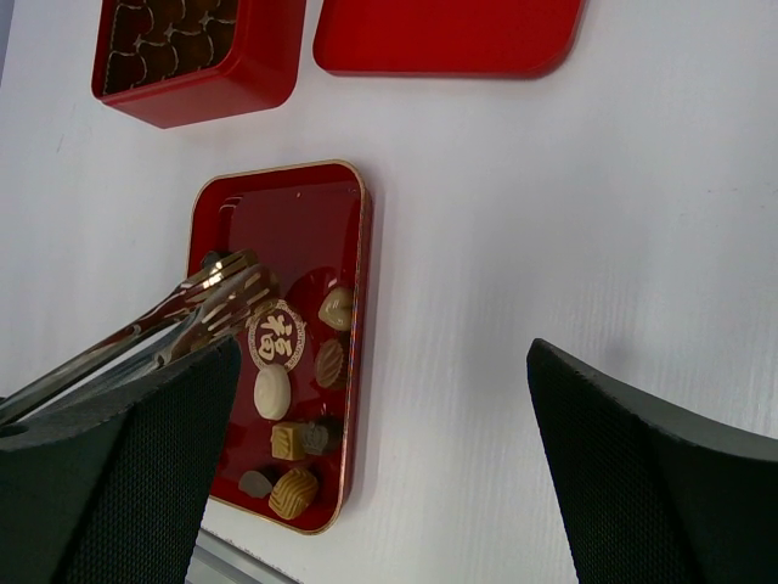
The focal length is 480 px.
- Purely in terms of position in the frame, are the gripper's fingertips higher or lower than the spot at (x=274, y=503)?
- higher
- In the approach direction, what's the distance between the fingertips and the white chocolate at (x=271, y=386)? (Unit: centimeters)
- approximately 8.0 cm
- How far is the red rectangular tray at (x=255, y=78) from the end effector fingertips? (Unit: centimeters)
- approximately 27.1 cm
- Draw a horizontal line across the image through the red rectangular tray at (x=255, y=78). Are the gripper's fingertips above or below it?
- below
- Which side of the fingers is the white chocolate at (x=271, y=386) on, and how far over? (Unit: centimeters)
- 8.1 cm left
